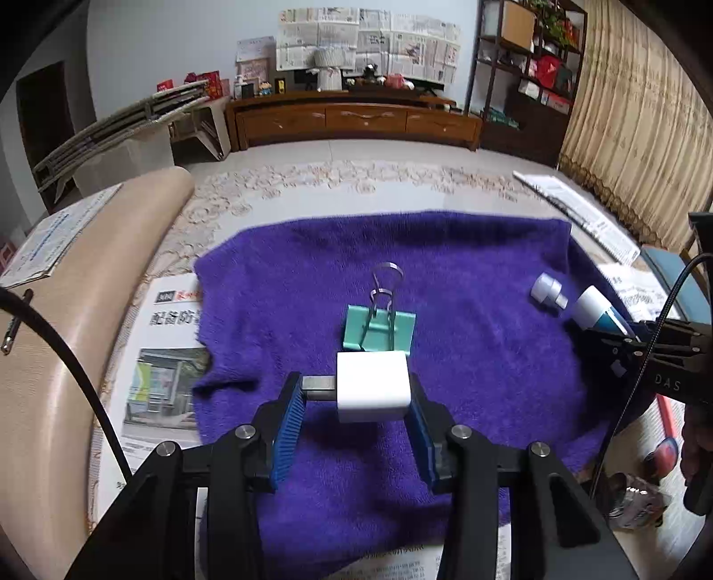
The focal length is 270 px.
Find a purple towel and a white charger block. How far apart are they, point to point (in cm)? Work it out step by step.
Purple towel: at (491, 355), depth ≈ 16.9 cm
White charger block: at (372, 381), depth ≈ 10.1 cm
Gap in the image plane ≈ 8.7 cm
Depth gap = 16.9 - 10.1 = 6.8 cm
Straight-line distance = √(gap in the image plane² + depth gap²) = √(8.7² + 6.8²) = 11.0 cm
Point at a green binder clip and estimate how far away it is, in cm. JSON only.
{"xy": [372, 329], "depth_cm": 16.4}
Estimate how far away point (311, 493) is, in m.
0.114
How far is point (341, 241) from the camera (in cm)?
20.8
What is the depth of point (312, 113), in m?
1.476
